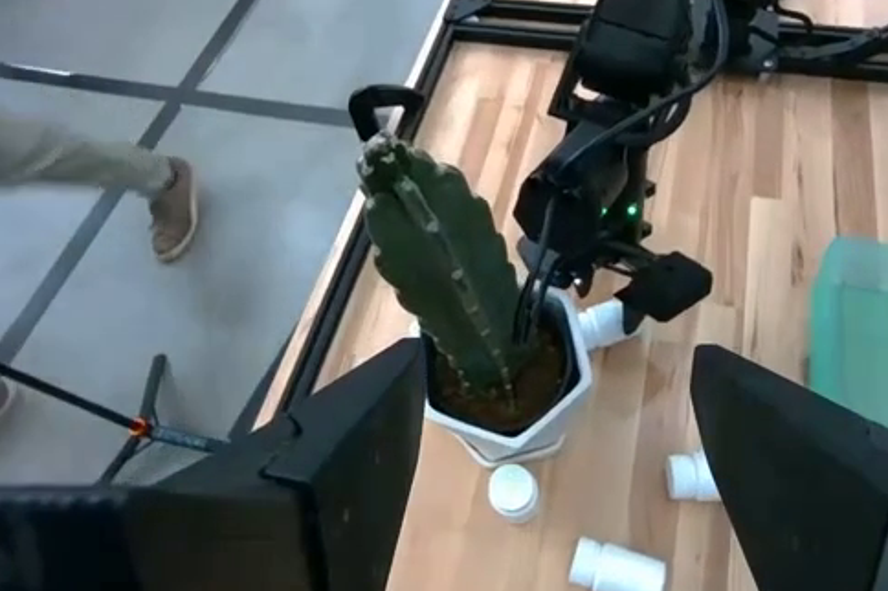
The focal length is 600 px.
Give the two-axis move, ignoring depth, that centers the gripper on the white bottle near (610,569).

6 cm to the right and 32 cm down.

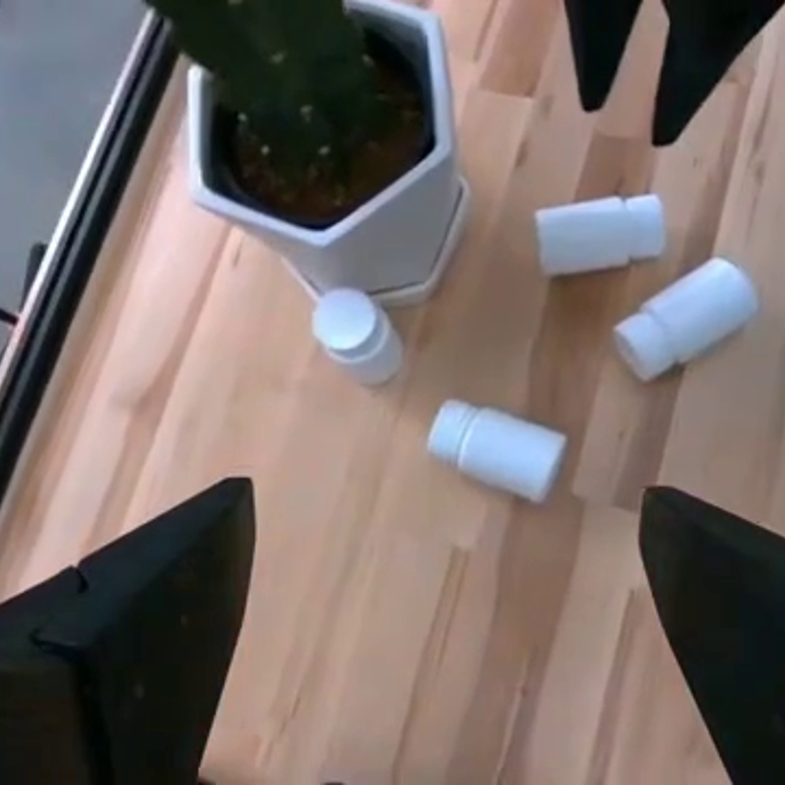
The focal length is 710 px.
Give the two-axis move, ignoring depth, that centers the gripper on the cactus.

5 cm to the left and 9 cm up.

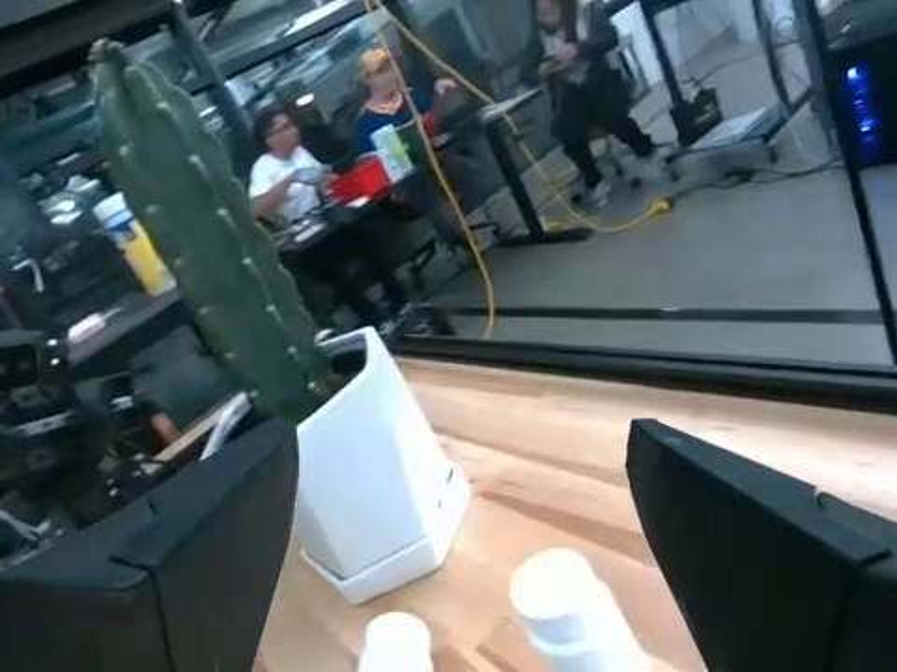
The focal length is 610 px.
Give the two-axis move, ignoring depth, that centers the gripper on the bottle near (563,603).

5 cm to the right and 13 cm down.

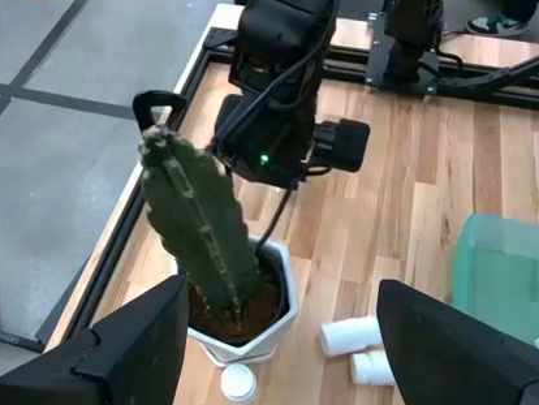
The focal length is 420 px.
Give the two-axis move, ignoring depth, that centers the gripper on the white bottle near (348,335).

11 cm to the right and 25 cm down.

